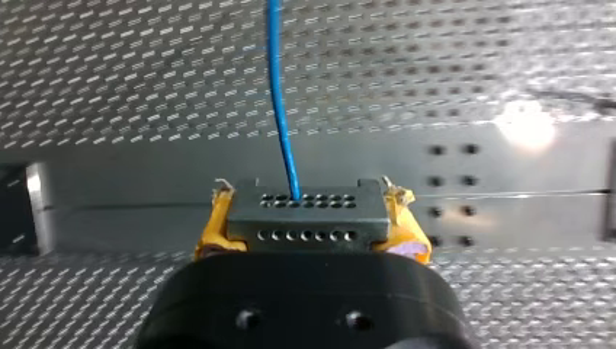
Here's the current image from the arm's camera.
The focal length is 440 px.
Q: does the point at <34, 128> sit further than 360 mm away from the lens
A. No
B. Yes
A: B
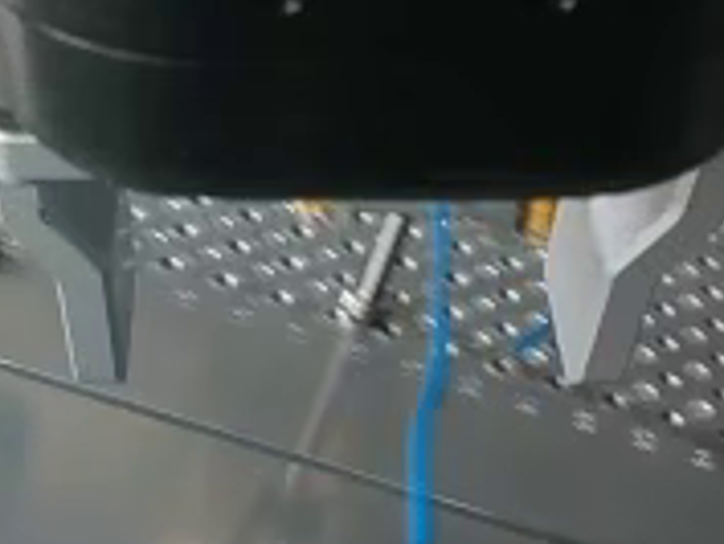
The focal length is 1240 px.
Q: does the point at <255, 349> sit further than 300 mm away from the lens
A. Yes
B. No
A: A
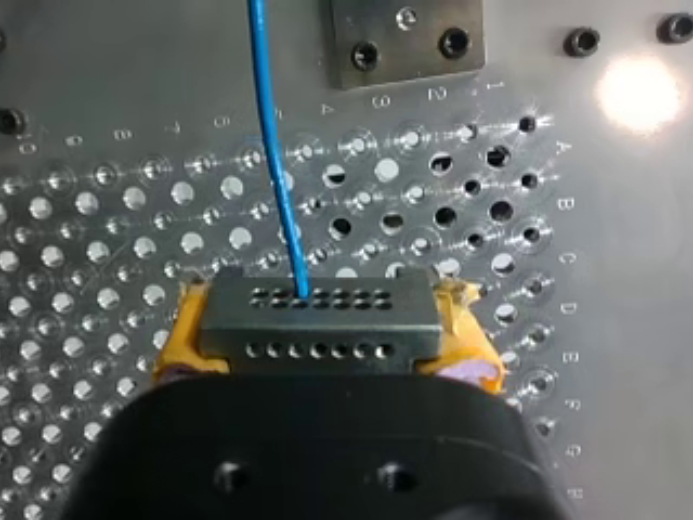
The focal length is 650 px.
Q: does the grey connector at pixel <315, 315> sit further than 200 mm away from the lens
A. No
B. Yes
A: A
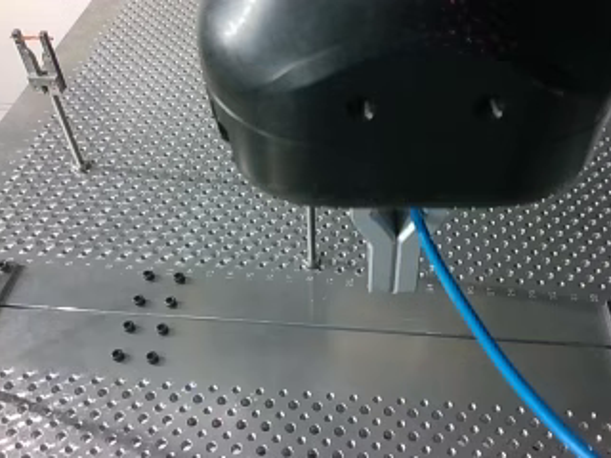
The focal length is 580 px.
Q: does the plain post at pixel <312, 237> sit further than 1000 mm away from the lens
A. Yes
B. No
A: B
